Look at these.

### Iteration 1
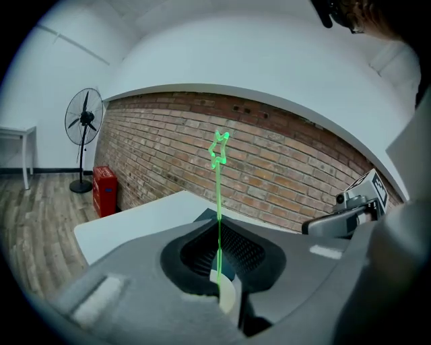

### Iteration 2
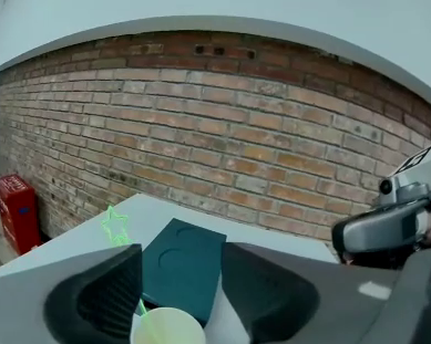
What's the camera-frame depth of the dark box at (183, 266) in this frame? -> roughly 27.9 cm
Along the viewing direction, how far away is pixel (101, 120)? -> roughly 63.6 cm
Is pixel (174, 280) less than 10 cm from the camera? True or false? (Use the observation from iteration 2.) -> false
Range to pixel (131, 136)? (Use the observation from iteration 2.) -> roughly 63.6 cm
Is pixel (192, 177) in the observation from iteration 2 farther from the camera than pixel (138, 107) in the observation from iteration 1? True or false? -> false
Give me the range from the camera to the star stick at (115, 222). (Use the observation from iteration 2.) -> roughly 43.3 cm
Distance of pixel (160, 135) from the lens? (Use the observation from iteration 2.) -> roughly 62.4 cm
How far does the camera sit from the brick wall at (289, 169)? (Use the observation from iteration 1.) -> roughly 51.9 cm
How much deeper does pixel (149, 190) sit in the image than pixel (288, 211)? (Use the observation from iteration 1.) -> roughly 24.5 cm
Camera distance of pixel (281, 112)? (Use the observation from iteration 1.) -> roughly 52.2 cm
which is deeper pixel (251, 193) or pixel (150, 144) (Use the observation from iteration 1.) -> pixel (150, 144)
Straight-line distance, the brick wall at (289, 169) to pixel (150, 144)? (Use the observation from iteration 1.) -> roughly 103.1 cm
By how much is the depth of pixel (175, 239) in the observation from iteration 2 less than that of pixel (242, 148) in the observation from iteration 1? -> 23.5 cm
